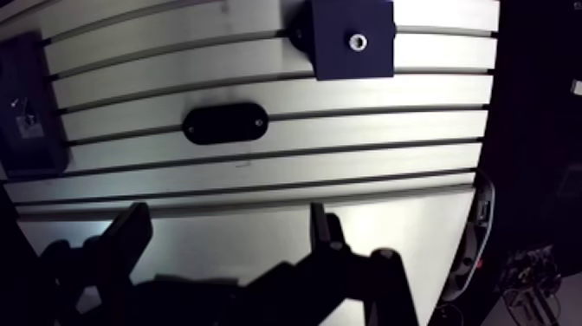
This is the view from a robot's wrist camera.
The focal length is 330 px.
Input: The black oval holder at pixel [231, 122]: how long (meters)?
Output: 0.105
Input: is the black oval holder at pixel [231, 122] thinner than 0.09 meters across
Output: yes
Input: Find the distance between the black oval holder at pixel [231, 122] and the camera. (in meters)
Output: 0.382
